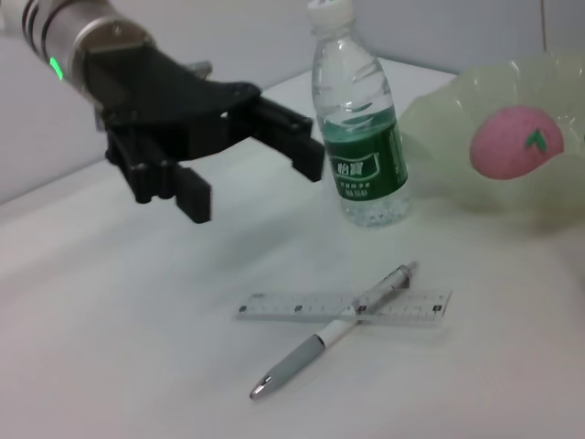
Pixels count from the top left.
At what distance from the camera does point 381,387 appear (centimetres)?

31.8

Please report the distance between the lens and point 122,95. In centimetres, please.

31.3

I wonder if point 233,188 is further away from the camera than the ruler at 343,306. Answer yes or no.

yes

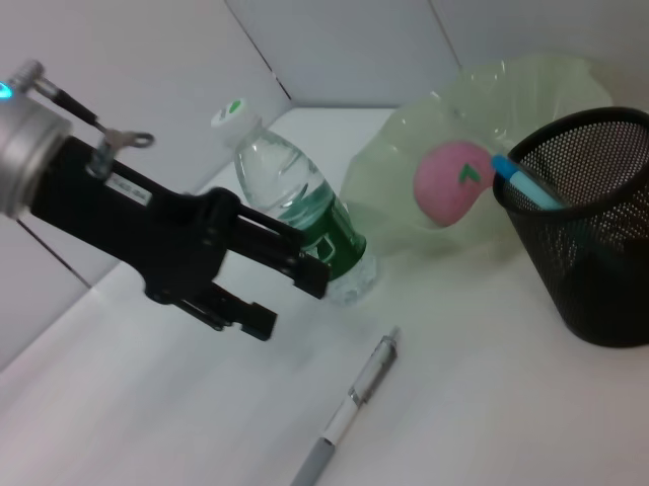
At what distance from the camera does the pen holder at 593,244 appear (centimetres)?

29.8

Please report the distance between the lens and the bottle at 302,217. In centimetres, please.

45.0

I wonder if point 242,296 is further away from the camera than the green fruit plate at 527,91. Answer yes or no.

yes

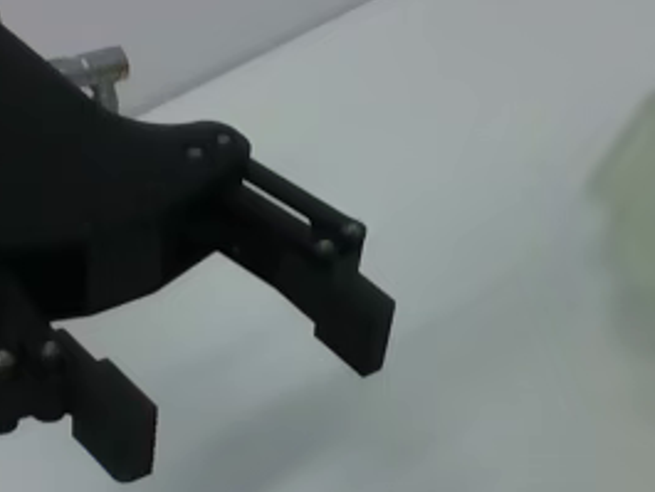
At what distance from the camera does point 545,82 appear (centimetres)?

72.6

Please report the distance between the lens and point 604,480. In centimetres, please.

45.5

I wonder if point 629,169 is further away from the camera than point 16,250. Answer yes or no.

yes

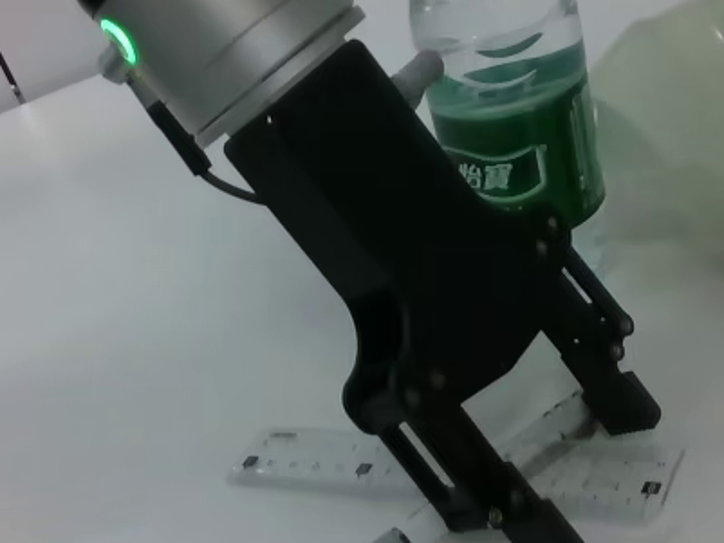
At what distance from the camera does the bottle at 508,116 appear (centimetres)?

38.3

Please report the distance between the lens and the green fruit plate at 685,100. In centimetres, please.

47.1

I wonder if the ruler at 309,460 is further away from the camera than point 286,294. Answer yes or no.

no

